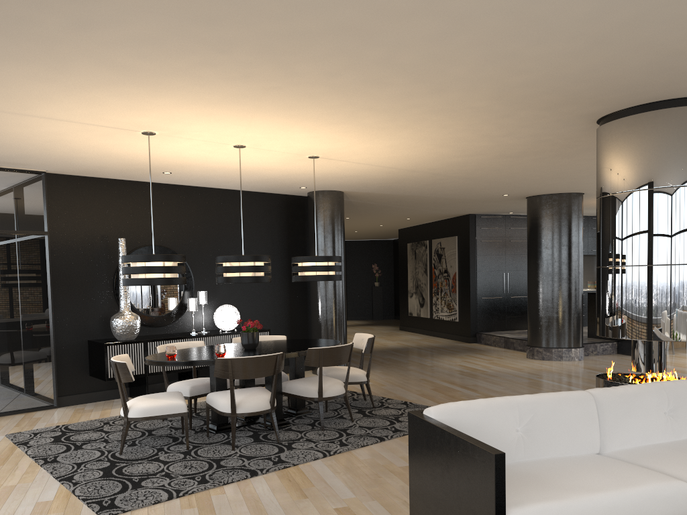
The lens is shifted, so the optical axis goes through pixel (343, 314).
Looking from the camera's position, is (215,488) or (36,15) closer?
(36,15)

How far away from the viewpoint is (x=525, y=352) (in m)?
10.9

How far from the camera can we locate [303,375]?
622 centimetres

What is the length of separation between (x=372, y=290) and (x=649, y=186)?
1581 cm

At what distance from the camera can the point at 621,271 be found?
15.8 feet

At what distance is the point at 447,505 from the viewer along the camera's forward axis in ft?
8.77

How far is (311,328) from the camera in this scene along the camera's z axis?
29.4ft

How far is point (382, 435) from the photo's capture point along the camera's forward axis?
17.5ft

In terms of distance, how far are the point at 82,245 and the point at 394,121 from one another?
4237 millimetres

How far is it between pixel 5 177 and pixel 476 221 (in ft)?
28.9

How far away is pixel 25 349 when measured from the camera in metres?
6.72

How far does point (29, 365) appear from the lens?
22.2ft

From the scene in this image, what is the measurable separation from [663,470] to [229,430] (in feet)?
12.6

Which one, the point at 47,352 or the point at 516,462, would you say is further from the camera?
the point at 47,352

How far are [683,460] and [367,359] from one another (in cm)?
771

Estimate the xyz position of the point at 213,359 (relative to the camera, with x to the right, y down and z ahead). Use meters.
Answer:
(-1.12, 0.39, 5.12)

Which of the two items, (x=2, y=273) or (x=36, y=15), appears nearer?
(x=36, y=15)

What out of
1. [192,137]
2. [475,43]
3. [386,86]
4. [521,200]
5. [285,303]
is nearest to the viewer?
[475,43]

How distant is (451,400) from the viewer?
22.5ft

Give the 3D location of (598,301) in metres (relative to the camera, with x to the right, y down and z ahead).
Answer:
(2.19, -0.11, 5.09)

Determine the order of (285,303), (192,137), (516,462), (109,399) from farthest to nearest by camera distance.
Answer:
(285,303), (109,399), (192,137), (516,462)

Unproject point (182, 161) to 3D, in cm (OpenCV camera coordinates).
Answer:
(-173, -164, 636)

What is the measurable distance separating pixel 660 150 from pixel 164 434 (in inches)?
191
